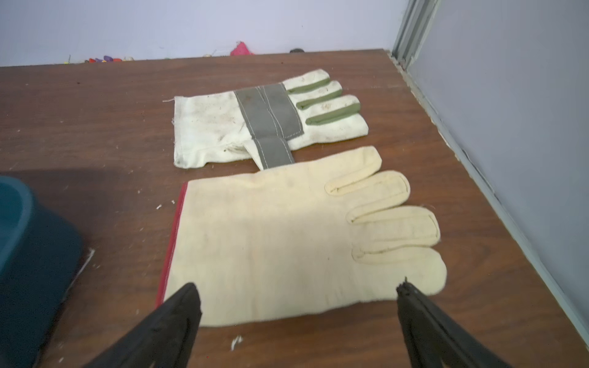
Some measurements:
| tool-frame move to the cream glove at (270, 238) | left by 0.025 m, down by 0.042 m, forward by 0.084 m |
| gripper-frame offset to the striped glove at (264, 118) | left by 0.045 m, up by 0.030 m, forward by 0.228 m |
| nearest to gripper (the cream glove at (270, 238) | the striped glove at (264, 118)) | the cream glove |
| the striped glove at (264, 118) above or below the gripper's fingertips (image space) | above |
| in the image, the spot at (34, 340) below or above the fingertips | below |
